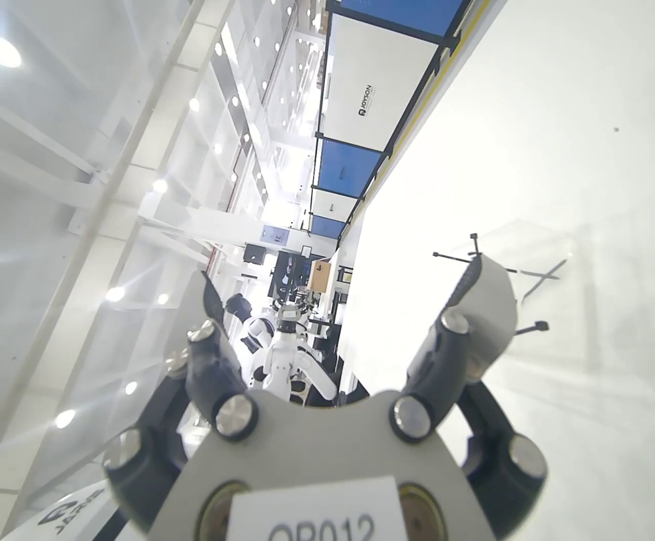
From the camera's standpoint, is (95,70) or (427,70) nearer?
(427,70)

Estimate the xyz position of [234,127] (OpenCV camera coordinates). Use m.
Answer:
(-2.923, -4.008, 6.917)

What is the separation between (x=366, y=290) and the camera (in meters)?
0.67

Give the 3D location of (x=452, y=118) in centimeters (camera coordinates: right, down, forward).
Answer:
(19.7, -23.2, 37.6)

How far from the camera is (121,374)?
5132 millimetres

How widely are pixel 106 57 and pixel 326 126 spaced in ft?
14.91

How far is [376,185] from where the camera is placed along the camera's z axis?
3711 mm

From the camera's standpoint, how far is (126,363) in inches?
205.28

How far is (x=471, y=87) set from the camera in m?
0.34

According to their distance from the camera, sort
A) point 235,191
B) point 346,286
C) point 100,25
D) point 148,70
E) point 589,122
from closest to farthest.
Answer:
1. point 589,122
2. point 346,286
3. point 100,25
4. point 148,70
5. point 235,191

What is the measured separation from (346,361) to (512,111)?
67.8cm

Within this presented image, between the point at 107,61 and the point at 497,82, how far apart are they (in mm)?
6621

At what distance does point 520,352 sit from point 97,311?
6.05 m

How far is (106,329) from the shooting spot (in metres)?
4.63

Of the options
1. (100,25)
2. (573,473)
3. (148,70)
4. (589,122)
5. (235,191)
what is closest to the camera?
(573,473)

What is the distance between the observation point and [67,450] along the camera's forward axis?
164.17 inches

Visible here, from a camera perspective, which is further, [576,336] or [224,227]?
[224,227]

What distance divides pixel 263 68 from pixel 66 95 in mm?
5100

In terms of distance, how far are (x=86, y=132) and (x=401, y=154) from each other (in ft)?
17.88

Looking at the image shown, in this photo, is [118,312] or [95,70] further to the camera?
[118,312]

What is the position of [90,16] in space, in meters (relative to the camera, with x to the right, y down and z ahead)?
(-3.984, -4.032, 3.674)

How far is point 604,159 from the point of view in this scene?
0.15m

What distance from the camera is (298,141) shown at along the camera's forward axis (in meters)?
7.14
